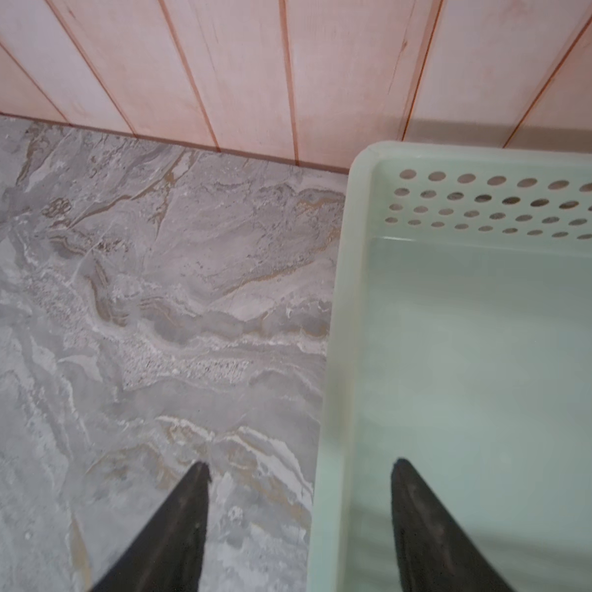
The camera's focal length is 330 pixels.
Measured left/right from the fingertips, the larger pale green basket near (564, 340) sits 17 cm right.
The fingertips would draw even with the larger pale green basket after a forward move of 11 cm.
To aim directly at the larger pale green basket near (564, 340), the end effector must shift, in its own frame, down.
